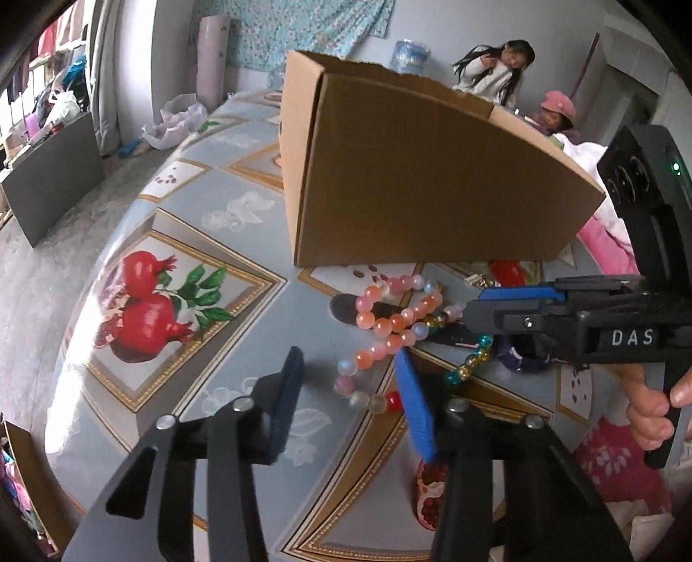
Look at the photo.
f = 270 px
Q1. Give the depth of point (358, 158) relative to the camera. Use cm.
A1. Its depth is about 10.8 centimetres.

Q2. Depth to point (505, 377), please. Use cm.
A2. Estimated at 14.5 centimetres.

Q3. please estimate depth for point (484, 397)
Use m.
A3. About 0.135 metres.

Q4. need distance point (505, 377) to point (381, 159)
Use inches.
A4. It comes to 5.9 inches.

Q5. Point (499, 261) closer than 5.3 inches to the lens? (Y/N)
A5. N

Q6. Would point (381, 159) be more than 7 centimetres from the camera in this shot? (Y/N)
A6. Y

